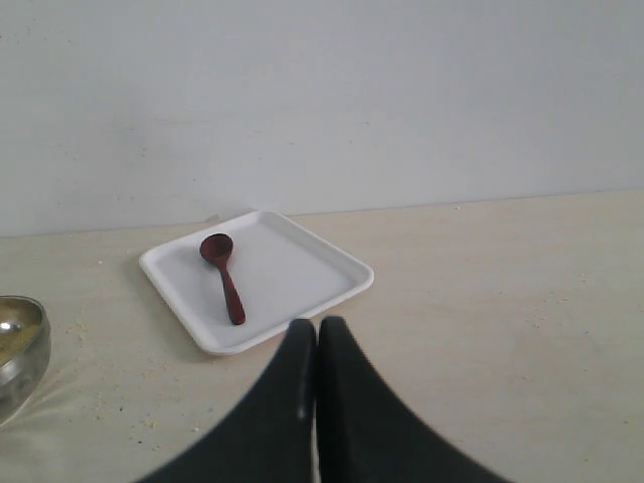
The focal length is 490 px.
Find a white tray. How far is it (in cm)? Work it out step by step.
Pixel: (289, 274)
Endpoints: (174, 311), (320, 238)
Size in pixels = sqrt((320 - 174)**2 + (311 - 238)**2) = 163 px
Real size ~ 19.3 cm
Distance = focal length * real size / size in pixels = 490 * 19.3 / 163 = 58.0 cm
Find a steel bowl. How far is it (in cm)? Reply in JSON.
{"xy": [25, 374], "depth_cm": 38.8}
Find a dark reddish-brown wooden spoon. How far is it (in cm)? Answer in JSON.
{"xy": [215, 249], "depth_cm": 60.6}
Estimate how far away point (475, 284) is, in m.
0.506
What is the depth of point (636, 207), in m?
0.623
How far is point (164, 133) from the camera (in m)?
0.657
